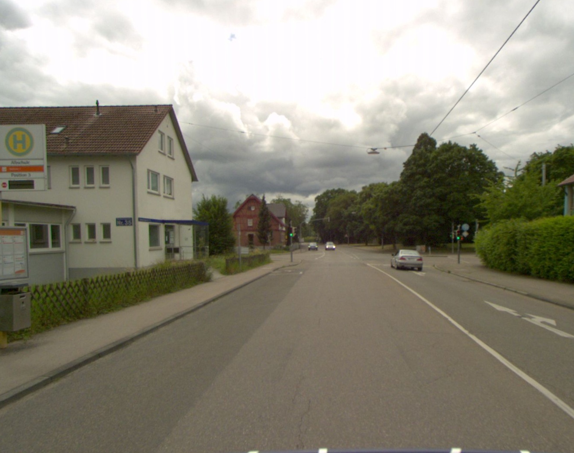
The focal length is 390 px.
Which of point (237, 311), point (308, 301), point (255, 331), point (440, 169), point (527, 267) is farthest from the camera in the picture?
point (440, 169)

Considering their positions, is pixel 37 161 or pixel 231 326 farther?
pixel 231 326

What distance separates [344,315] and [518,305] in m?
5.93

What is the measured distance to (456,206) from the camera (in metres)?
57.8

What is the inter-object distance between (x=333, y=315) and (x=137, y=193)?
55.3 ft

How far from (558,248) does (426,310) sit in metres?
8.97

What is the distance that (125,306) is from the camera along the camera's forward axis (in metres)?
10.7

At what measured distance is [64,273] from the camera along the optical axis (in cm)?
2263

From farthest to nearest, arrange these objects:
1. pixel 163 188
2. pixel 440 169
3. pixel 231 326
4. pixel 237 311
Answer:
1. pixel 440 169
2. pixel 163 188
3. pixel 237 311
4. pixel 231 326

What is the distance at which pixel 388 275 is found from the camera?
802 inches

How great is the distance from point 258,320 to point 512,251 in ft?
54.3

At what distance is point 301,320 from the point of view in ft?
28.7

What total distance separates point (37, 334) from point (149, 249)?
16296 millimetres

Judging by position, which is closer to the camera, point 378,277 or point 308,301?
point 308,301

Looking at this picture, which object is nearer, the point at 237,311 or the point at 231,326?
the point at 231,326

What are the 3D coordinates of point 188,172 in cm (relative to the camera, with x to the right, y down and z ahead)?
(-720, -394, 3064)

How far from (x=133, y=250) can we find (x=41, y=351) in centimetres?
1641

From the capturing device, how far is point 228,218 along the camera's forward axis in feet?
143

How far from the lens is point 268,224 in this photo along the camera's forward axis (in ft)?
228

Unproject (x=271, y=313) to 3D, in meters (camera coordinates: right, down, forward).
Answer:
(-0.36, 2.23, 9.98)

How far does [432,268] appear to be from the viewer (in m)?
27.7

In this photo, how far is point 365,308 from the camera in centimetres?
987

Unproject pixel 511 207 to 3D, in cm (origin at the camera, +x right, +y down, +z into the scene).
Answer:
(1766, -148, 2939)
